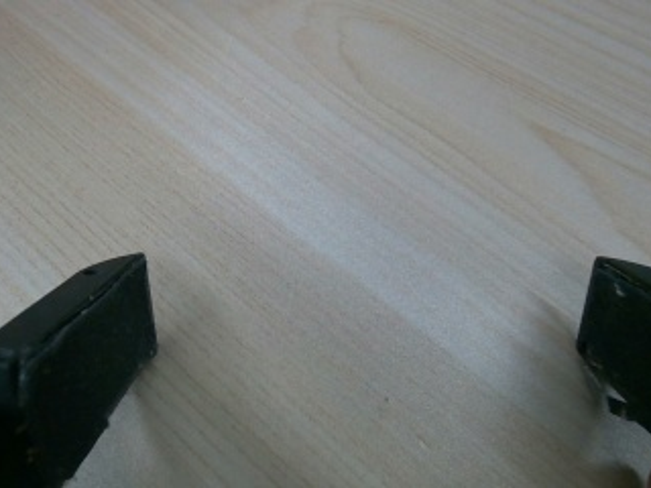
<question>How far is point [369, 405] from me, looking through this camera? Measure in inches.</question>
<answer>About 4.5 in from the camera.</answer>
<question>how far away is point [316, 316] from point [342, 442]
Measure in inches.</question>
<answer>About 1.3 in, straight-line.</answer>
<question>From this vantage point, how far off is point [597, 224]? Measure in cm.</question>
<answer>It's about 13.7 cm away.</answer>
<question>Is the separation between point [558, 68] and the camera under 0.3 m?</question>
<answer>yes</answer>
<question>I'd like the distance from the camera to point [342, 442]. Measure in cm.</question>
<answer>Estimated at 11.2 cm.</answer>
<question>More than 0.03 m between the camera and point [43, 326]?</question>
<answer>yes</answer>
